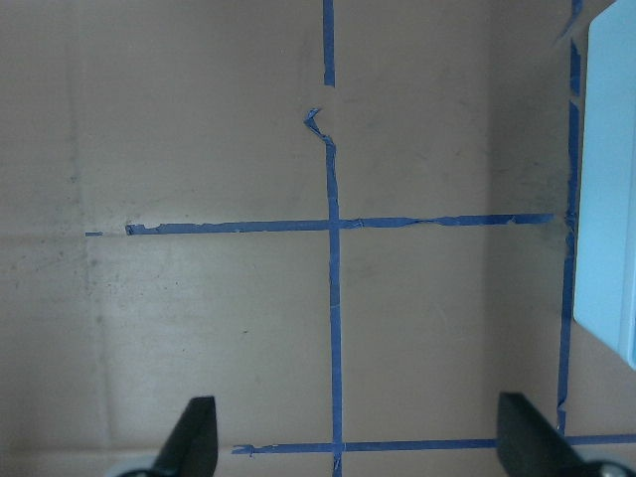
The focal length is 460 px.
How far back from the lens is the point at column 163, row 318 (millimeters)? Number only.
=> 477
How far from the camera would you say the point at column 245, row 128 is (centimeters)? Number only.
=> 45.1
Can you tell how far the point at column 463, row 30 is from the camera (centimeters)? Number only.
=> 43.8
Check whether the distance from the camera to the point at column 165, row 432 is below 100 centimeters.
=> Yes.
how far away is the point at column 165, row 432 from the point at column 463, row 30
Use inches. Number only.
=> 20.2
